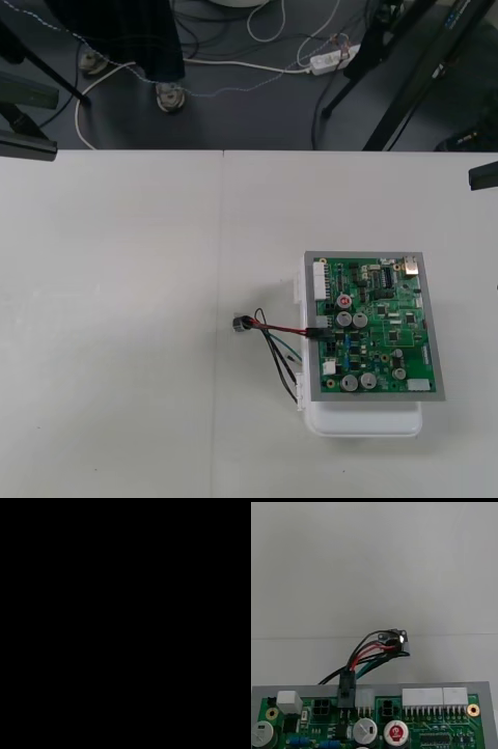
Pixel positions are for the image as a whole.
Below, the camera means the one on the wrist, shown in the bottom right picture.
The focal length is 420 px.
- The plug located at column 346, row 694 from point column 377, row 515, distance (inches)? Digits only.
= 15.7
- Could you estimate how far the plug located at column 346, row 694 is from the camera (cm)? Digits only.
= 33.8
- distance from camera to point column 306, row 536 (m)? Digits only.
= 0.650
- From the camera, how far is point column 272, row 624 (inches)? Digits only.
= 22.5
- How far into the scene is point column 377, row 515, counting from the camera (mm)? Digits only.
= 662
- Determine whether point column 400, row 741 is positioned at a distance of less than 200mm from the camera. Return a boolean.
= False
